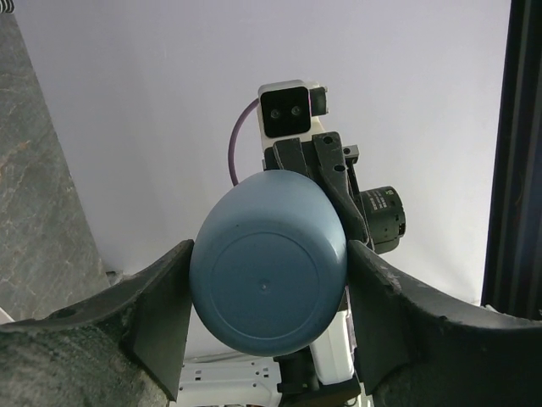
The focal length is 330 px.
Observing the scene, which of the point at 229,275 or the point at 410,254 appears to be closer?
the point at 229,275

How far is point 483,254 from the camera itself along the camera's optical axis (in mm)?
848

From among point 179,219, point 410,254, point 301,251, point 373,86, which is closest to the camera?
point 301,251

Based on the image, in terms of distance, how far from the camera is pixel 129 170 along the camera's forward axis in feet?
2.267

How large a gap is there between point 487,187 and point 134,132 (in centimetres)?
81.3

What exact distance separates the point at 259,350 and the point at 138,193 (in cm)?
66.8

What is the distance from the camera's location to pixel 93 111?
0.646m

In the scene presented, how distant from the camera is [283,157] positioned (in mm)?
245

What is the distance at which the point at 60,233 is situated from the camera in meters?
0.572

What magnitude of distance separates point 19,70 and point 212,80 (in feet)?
1.043

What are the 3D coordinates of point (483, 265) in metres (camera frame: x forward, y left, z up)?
(0.860, -0.546, -0.165)

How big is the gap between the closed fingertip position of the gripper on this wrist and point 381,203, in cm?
21.2

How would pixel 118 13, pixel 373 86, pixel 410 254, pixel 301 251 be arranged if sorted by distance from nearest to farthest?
pixel 301 251 < pixel 118 13 < pixel 373 86 < pixel 410 254

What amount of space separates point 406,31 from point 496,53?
0.689 feet

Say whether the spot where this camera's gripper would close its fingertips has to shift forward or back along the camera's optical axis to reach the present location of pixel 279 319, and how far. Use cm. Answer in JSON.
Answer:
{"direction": "back", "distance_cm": 4.0}

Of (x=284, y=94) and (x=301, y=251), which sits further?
(x=284, y=94)

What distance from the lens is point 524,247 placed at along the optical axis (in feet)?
6.778

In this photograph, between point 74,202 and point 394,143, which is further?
point 394,143

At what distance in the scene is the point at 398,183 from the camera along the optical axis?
2.490 feet

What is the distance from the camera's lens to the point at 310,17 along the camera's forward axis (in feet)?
2.081

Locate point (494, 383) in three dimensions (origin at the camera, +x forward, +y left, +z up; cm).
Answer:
(5.1, -3.4, -2.8)

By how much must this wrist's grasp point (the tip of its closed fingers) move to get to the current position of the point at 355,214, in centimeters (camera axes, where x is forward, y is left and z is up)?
(3.0, -4.5, 1.3)

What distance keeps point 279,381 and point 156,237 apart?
16.50 inches

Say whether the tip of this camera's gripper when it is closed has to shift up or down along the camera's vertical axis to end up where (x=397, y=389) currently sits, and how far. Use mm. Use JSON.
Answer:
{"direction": "down", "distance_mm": 28}

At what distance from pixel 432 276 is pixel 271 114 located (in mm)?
755

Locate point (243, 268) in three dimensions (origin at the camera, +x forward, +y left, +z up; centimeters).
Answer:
(10.8, 1.1, -2.1)

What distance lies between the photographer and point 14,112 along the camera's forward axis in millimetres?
506
